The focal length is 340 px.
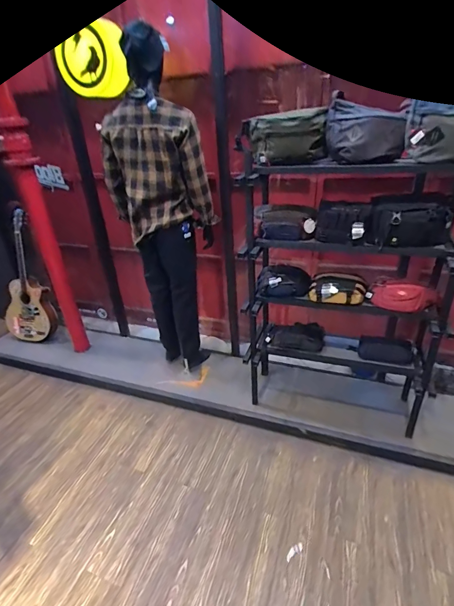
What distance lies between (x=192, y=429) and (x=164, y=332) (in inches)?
23.91

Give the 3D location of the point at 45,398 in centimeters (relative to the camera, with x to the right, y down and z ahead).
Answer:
(-116.3, 61.2, 219.0)

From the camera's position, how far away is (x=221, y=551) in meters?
1.414

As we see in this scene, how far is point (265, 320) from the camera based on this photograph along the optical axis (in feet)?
6.622

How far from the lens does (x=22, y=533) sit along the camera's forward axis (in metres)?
1.482

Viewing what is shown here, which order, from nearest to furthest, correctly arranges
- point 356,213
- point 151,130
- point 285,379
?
point 356,213 < point 151,130 < point 285,379

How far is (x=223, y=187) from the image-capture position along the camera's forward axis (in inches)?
77.22

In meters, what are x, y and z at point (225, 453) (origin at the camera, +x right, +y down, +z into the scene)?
(-0.006, 0.795, 1.813)

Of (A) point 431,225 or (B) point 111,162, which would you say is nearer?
(A) point 431,225

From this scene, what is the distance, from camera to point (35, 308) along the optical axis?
101.63 inches

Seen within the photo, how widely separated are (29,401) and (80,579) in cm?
116.0

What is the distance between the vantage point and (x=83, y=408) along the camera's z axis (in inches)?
84.63

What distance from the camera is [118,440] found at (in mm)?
1904

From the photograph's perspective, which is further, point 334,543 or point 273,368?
point 273,368

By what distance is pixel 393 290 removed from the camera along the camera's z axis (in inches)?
58.73

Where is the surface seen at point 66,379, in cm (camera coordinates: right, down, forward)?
(-115.2, 54.9, 245.2)

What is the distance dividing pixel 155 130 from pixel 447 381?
2.163m

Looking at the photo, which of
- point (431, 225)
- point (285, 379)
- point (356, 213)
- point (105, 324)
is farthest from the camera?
point (105, 324)

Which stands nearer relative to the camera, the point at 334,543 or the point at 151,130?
the point at 334,543

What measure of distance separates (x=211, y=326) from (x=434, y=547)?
6.218 feet

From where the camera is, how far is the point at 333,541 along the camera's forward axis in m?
1.420

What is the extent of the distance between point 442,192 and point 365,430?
3.956ft

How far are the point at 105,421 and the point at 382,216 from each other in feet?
5.971
